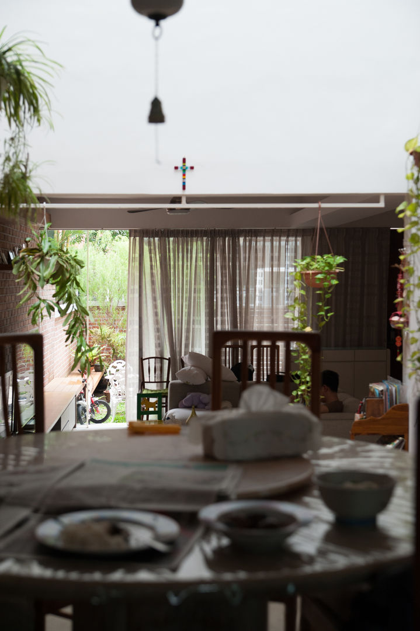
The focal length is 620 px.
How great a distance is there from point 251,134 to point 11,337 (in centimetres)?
217

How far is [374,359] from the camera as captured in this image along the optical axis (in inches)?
304

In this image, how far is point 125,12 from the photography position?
145 inches

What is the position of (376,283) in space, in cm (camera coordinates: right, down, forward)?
(212, -40, 795)

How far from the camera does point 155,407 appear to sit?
642 centimetres

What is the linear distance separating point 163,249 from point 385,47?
14.4 ft

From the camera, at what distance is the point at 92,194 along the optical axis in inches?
148

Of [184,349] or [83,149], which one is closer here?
[83,149]

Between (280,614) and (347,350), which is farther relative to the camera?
(347,350)

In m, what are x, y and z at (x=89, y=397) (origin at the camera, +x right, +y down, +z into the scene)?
(-1.44, 0.98, 7.45)

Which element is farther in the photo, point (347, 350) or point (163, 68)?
point (347, 350)

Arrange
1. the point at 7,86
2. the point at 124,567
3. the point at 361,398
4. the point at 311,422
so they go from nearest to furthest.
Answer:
the point at 124,567, the point at 311,422, the point at 7,86, the point at 361,398

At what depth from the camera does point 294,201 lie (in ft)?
25.4

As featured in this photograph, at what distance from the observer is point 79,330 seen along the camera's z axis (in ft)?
17.7

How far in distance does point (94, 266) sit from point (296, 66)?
487 cm

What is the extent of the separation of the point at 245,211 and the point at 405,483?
6.60 metres

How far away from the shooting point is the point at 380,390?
4113mm

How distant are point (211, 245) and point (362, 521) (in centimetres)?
672

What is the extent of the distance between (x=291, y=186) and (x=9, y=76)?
1.83 m

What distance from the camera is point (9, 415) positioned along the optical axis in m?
4.27

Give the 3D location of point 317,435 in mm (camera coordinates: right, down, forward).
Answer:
(261, 292, 1519)

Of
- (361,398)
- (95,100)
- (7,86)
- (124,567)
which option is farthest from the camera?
(361,398)

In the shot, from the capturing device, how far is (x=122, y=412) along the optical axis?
28.2 feet
